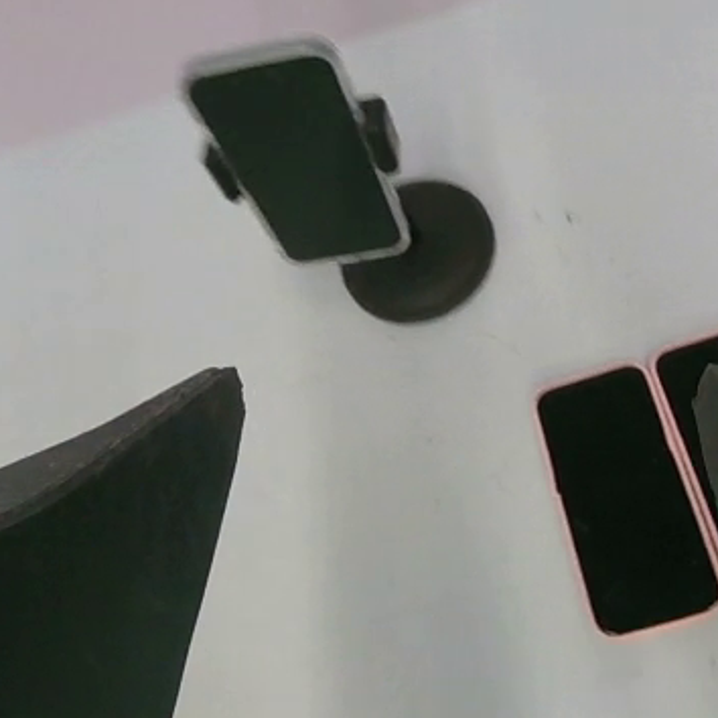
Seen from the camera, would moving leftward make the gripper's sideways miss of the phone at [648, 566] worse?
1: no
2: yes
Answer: 2
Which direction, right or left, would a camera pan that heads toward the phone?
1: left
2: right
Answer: 2
